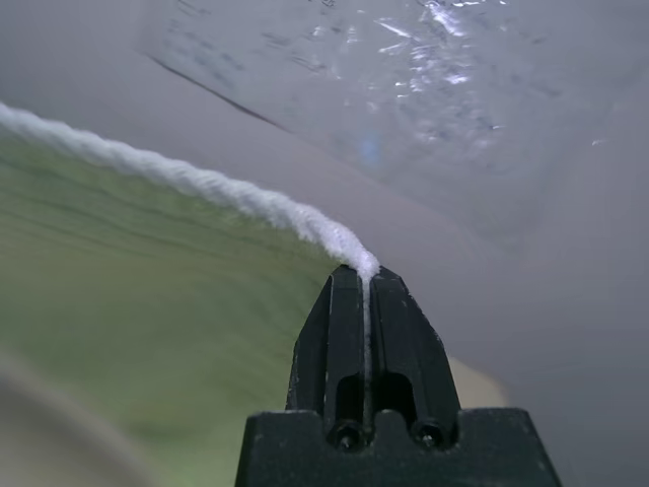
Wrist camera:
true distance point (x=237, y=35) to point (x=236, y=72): 10.7 cm
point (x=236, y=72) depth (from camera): 118.4 cm
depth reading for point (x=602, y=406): 115.8 cm
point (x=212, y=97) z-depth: 120.8 cm
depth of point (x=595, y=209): 107.9 cm
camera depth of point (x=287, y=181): 121.3 cm
